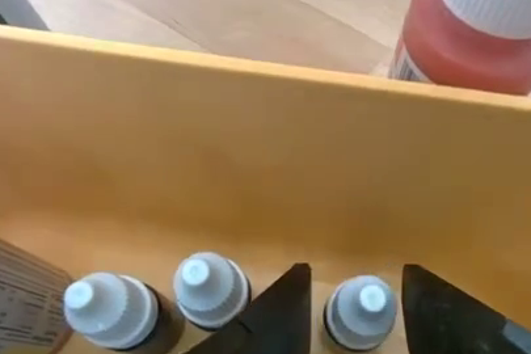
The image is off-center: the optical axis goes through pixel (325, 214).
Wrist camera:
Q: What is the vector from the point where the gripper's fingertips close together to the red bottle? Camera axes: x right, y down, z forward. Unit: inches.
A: (0.8, -2.1, -1.0)
